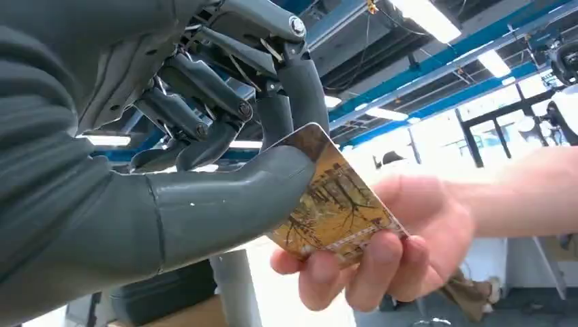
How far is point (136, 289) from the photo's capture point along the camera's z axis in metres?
0.631

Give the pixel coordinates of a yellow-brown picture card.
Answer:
(334, 205)
